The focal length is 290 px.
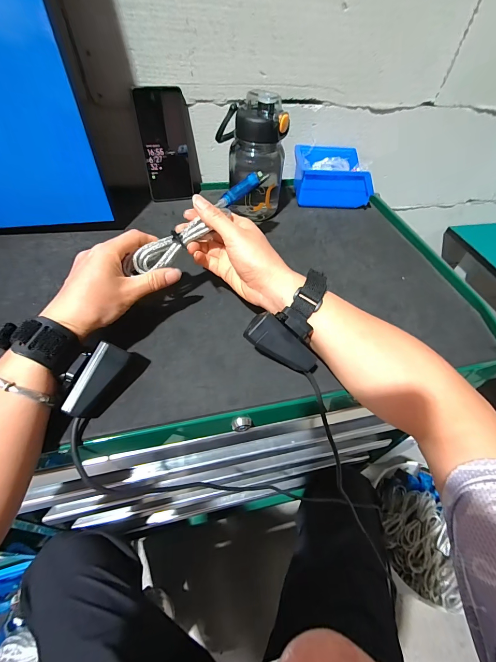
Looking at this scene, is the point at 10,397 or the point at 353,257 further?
the point at 353,257

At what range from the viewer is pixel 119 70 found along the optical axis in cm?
42.4

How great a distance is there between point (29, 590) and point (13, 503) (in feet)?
1.279

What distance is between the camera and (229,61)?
442 millimetres

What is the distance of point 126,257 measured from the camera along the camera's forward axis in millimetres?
310

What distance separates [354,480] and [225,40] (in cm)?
80.5

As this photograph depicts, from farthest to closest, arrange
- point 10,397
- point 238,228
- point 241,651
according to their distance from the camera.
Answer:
point 241,651
point 238,228
point 10,397

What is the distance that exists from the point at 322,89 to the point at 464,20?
240 millimetres

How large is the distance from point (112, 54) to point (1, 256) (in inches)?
12.75

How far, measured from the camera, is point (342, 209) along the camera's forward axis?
552 mm

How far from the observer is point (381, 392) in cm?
26.9

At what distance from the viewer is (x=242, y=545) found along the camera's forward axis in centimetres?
94.6

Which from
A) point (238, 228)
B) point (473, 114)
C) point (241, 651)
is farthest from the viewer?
point (241, 651)

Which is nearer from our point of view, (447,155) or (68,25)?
(68,25)

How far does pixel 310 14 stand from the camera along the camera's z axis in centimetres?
42.6

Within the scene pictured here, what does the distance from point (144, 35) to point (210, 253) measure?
336mm

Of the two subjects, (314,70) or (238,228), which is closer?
(238,228)

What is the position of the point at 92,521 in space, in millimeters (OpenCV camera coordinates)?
(-290, 355, 546)

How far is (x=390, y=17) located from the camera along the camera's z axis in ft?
1.473

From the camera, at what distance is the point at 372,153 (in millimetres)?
593

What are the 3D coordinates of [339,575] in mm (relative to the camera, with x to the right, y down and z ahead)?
(142, 379, 453)

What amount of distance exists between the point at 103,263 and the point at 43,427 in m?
0.151

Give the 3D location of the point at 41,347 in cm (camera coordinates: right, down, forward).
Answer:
(-16.2, 1.3, 22.8)
